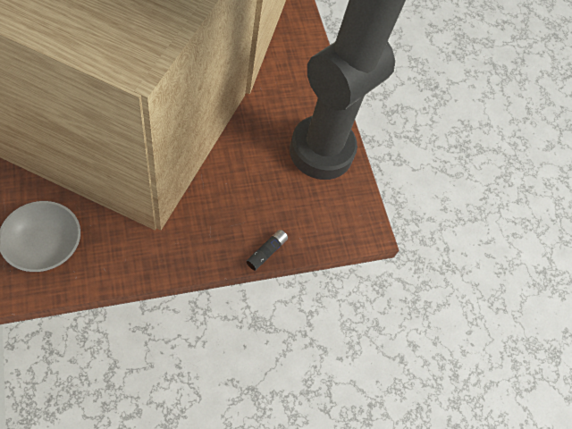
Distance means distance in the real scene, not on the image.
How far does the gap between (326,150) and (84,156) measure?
0.327 metres

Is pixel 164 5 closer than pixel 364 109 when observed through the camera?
Yes

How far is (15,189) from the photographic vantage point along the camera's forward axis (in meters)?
0.813

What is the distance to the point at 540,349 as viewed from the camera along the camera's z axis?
1702 millimetres

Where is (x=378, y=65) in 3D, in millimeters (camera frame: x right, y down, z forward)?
(110, -177, 717)

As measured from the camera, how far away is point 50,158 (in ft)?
2.503

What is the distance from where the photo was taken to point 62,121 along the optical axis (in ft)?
2.181

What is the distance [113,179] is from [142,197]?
40mm

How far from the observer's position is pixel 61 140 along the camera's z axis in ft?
2.319

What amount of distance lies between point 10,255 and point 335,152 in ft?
1.480

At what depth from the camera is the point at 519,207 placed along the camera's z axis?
1912 mm

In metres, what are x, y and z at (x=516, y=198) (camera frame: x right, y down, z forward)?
(0.735, -0.050, 1.926)

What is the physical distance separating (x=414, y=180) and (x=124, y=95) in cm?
144.7

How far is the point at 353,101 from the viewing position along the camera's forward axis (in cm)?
72.0

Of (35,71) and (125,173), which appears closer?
(35,71)

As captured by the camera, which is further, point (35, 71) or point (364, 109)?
point (364, 109)

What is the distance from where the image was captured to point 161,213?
2.555 feet

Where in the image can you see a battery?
(266,249)
